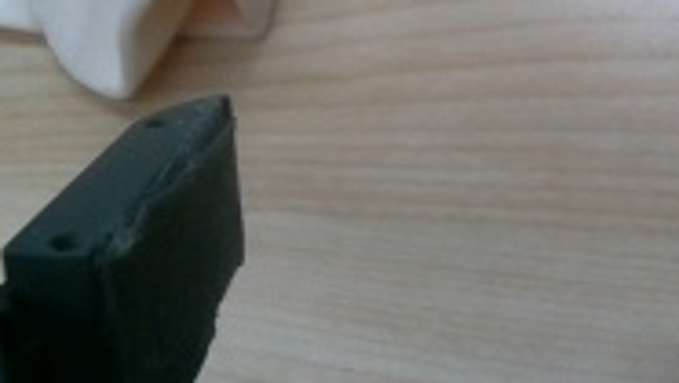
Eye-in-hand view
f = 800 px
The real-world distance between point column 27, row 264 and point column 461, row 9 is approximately 12.4 cm.
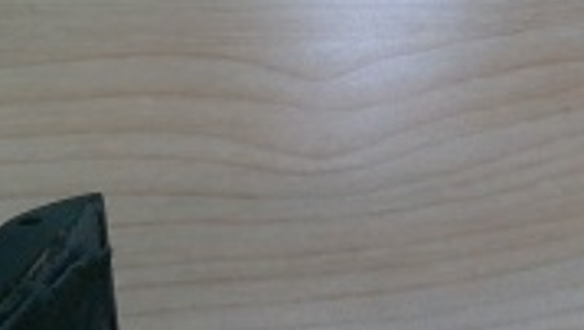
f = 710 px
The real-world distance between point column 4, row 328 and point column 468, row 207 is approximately 10.1 cm.
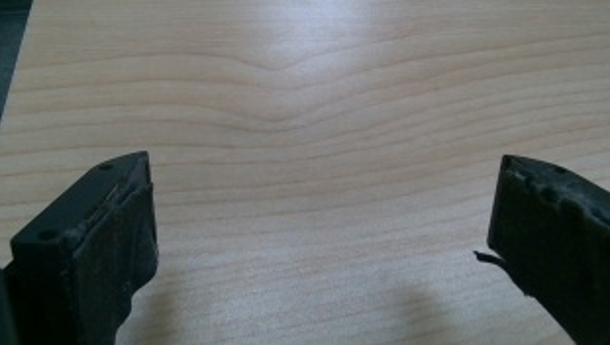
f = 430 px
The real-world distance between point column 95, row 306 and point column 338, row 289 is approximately 6.3 cm.
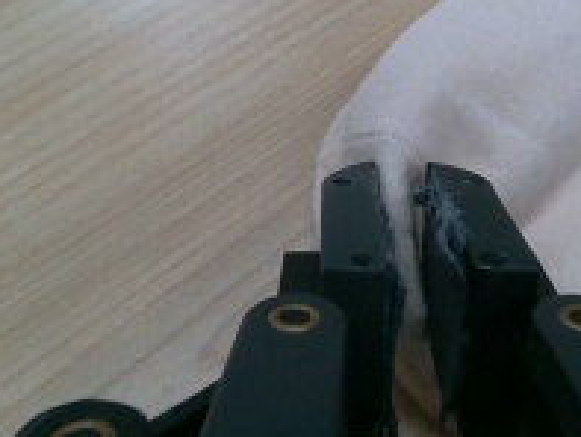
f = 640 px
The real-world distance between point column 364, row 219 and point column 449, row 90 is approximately 3.1 cm.
